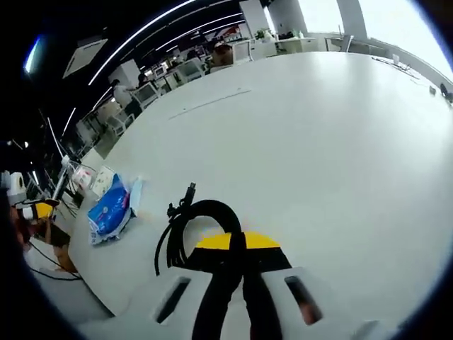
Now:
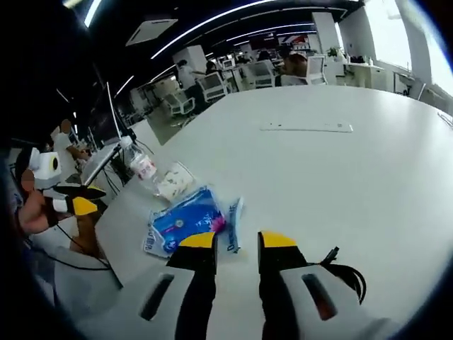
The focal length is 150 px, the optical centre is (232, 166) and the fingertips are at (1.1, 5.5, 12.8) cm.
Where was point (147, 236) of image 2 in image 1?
[90, 231]
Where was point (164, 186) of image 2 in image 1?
[96, 187]
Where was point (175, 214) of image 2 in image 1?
[102, 203]
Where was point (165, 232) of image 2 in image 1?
[98, 220]
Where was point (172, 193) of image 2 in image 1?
[102, 191]
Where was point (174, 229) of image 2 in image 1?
[103, 216]
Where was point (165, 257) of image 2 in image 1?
[101, 241]
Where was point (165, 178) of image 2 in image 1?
[96, 180]
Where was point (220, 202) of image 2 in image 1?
[129, 183]
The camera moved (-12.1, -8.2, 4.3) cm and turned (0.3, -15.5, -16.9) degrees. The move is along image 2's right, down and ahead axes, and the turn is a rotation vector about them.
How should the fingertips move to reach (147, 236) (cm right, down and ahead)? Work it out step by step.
Match in image 1: (90, 231)
Lens distortion: too large to triangulate
Depth ≈ 24.5 cm
Right of the camera ≈ -17.4 cm
Down from the camera ≈ 14.3 cm
Offset = (right, down, depth) - fingertips = (-17.4, 14.3, 24.5) - (1.1, 5.5, 12.8) = (-18.5, 8.8, 11.7) cm
Would closing now pinch that exact spot? no
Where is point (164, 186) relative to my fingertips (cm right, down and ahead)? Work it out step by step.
Match in image 1: (96, 187)
Lens distortion: too large to triangulate
Depth ≈ 30.1 cm
Right of the camera ≈ -14.9 cm
Down from the camera ≈ 4.5 cm
Offset = (right, down, depth) - fingertips = (-14.9, 4.5, 30.1) - (1.1, 5.5, 12.8) = (-16.0, -1.0, 17.3) cm
Would closing now pinch that exact spot? no
